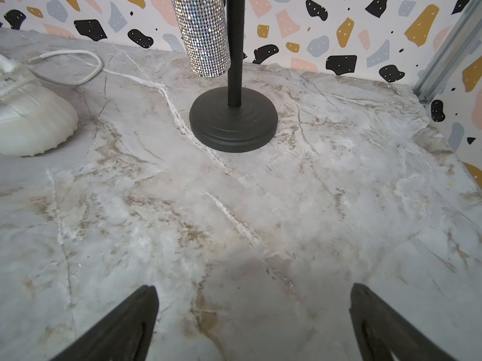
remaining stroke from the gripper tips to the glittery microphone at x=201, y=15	0.12 m
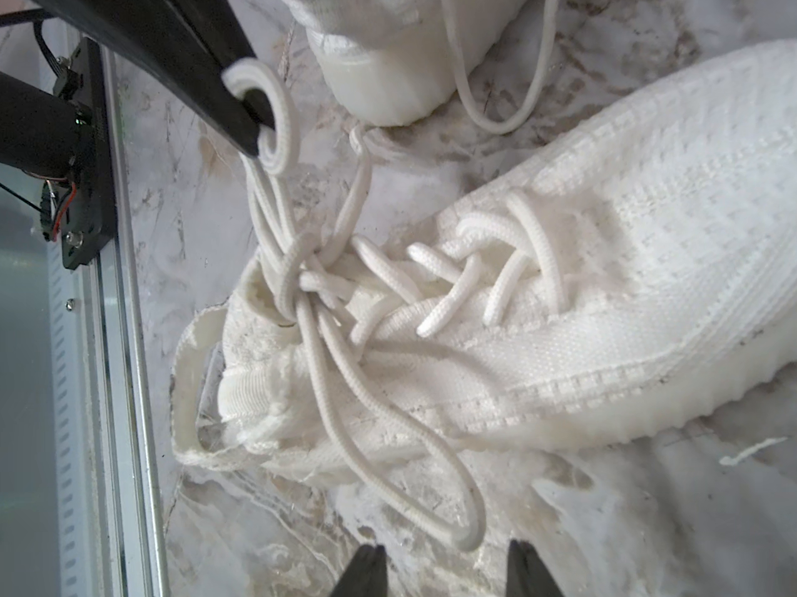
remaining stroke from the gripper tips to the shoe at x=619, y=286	0.04 m
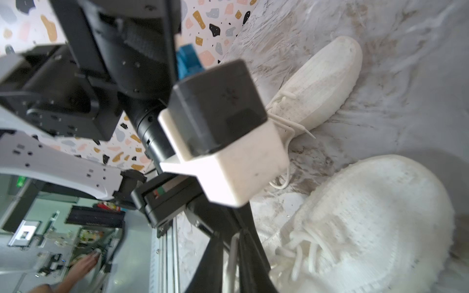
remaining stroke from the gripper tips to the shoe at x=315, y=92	0.15 m
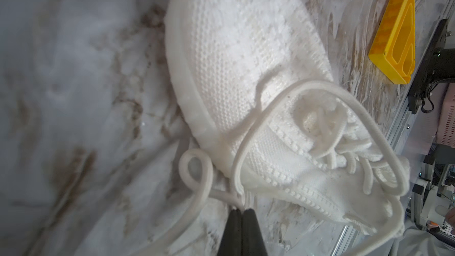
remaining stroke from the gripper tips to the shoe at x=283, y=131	0.01 m
